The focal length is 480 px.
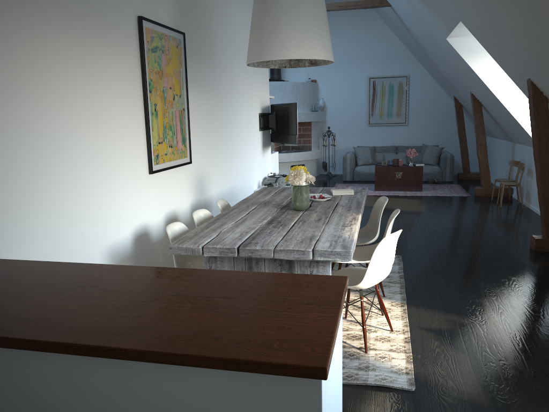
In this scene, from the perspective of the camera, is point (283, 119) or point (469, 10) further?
point (283, 119)

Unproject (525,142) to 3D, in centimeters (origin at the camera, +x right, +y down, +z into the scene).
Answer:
(405, -102, 769)

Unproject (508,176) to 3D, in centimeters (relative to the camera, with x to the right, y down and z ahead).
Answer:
(400, -51, 812)

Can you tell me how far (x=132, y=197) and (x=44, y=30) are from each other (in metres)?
1.30

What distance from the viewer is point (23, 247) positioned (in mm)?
2465

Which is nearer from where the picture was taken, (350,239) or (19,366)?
(19,366)

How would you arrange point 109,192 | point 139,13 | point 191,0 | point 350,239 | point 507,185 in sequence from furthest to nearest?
point 507,185, point 191,0, point 139,13, point 109,192, point 350,239

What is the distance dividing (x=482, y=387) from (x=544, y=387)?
35 centimetres

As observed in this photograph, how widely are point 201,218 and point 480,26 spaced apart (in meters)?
3.66

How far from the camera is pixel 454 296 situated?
405cm

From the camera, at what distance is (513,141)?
8519 millimetres

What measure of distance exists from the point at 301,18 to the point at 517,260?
3.40 meters

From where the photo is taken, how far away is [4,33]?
2316mm

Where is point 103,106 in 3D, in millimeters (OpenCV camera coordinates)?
(-1129, -656, 3134)

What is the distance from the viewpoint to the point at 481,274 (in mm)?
4572

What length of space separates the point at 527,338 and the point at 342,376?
1397 millimetres

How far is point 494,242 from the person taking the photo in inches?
222

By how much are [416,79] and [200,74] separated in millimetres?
8061

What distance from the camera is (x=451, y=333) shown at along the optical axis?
3.38m

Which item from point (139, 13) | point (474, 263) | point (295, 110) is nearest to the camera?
point (139, 13)

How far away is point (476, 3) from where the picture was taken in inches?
183

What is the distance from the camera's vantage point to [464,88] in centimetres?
875

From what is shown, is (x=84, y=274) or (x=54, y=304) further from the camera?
(x=84, y=274)
